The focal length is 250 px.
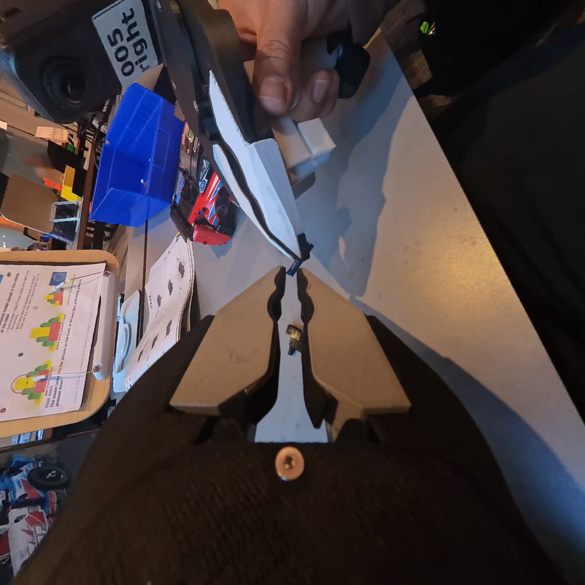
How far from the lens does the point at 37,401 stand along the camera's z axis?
1.303 ft

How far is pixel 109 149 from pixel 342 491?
2.898 ft

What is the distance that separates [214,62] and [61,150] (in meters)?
4.927

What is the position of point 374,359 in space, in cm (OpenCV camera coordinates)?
(2.6, 2.1, 7.7)

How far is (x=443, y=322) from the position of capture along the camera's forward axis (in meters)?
0.142

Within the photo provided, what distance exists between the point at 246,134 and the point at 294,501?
138 mm

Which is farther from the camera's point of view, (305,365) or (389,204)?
(389,204)

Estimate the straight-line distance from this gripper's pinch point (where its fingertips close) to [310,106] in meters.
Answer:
0.111

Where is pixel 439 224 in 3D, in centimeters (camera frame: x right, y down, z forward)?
(9.1, -4.2, 15.1)

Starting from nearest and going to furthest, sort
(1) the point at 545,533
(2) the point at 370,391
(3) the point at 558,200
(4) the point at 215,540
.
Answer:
(4) the point at 215,540 < (2) the point at 370,391 < (1) the point at 545,533 < (3) the point at 558,200

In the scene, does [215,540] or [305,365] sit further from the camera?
[305,365]

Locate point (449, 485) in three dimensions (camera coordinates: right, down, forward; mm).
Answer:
(30, 37, 48)

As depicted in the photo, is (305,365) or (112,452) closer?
(112,452)

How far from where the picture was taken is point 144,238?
2.030 feet

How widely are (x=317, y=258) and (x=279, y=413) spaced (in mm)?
143

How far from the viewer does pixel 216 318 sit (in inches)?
3.70

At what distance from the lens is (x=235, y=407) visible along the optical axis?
6.5 cm

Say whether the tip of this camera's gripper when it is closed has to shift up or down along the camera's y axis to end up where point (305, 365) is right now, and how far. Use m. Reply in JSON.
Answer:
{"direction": "down", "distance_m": 0.038}

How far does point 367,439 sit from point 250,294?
0.226 feet

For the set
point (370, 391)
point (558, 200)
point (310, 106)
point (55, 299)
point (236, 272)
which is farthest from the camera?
point (55, 299)

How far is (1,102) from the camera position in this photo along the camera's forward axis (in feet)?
16.232

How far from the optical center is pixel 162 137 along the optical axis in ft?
1.581

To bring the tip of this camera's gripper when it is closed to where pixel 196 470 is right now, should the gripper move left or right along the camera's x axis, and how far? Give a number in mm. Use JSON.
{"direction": "left", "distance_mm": 19}

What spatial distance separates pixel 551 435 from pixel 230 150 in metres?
0.212

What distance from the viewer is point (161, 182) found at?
0.487 metres

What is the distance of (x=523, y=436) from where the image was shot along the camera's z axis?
0.113 m

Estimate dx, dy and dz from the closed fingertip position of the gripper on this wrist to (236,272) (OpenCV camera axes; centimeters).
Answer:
(-6.9, -1.0, 15.1)
